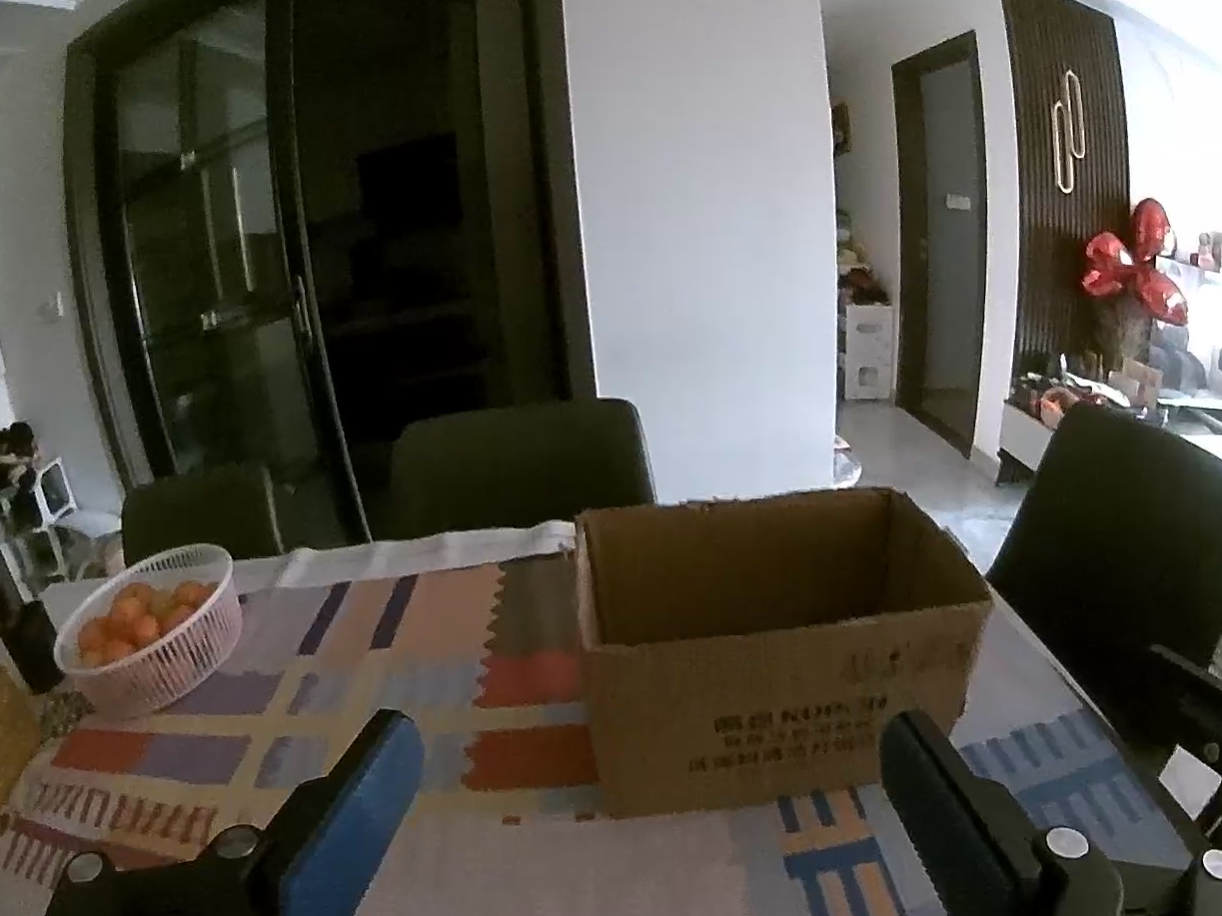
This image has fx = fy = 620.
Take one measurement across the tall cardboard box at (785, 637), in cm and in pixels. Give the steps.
Physical span ≈ 20.3 cm
Opposite edges: (774, 497), (799, 793)
Span in the image = sqrt((799 - 774)^2 + (793 - 497)^2) = 297 px
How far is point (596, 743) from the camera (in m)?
0.333
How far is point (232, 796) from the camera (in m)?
0.383
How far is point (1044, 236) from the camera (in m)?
1.919
